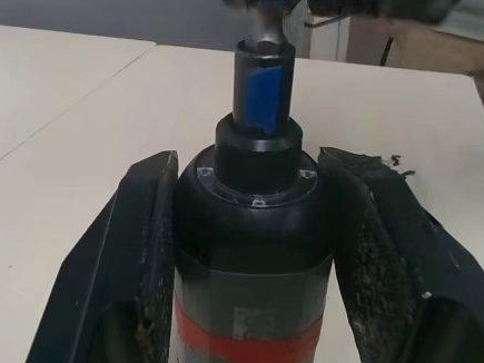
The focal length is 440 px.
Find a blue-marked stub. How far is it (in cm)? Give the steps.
Pixel: (263, 80)
Edge pixels: (261, 128), (265, 68)
Span in the image = √((265 − 261)² + (128 − 68)²) = 60 px
Actual span ≈ 1.1 cm
Distance from the camera = focal length × actual span / span in the image = 440 × 1.1 / 60 = 8.1 cm
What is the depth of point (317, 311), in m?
0.091
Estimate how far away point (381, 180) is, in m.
0.075
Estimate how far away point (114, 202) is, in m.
0.074
